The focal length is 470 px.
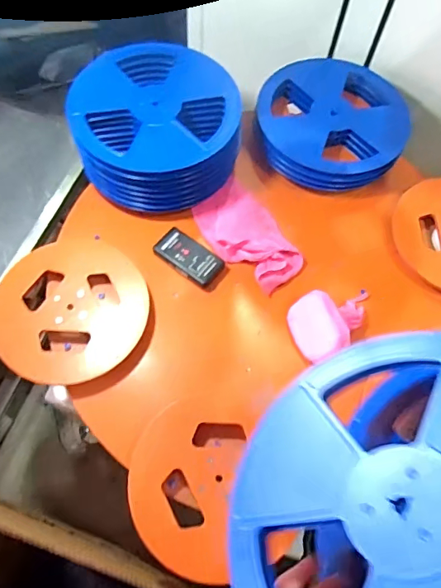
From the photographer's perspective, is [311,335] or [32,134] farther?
[32,134]

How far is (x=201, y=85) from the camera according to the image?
0.885 metres

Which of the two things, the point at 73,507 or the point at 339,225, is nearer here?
the point at 339,225

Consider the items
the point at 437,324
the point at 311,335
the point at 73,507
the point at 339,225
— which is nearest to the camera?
the point at 311,335

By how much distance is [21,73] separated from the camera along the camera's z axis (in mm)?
1646

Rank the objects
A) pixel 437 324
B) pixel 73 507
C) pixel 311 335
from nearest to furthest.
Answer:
pixel 311 335 < pixel 437 324 < pixel 73 507

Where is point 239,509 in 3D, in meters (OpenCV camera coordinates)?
(0.019, 0.211, 0.459)

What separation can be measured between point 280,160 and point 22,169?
1.828 feet

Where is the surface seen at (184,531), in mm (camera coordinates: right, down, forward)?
(-53, 350, 688)

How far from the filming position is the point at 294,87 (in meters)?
0.994

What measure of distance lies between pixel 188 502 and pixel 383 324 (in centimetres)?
51.6

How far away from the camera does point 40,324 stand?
80.4cm

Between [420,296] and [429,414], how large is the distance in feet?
1.871

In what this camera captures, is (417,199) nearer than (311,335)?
No

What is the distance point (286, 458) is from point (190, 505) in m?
0.308

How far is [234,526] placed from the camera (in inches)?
17.69

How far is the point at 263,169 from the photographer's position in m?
1.019

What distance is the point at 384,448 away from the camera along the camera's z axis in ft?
1.373

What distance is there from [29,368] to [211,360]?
1.010ft

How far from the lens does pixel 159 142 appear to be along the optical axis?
2.773 feet

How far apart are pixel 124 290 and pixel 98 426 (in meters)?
0.244

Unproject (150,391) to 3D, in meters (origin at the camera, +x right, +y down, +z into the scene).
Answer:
(-0.118, 0.164, 0.791)

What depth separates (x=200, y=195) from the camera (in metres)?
0.930
